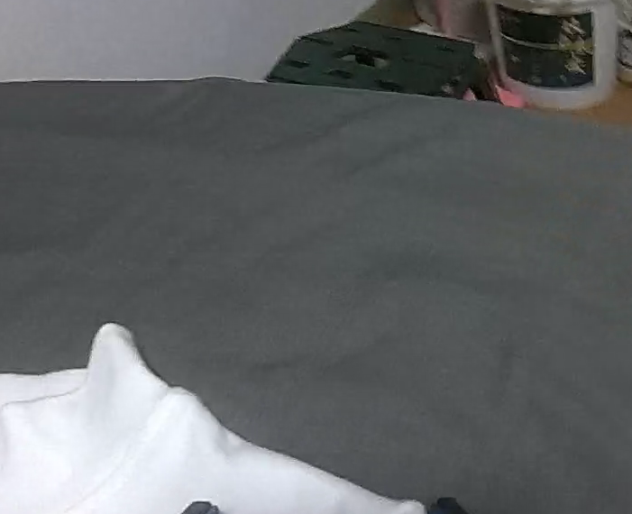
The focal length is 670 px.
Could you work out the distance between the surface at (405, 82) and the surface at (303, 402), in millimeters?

738mm.

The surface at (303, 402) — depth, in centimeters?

17.2cm.

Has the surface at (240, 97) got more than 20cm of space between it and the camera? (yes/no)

Yes.

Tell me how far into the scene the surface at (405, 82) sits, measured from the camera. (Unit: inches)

33.5in.

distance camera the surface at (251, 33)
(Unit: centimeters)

115.8cm.

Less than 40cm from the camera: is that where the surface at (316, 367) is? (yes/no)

Yes.

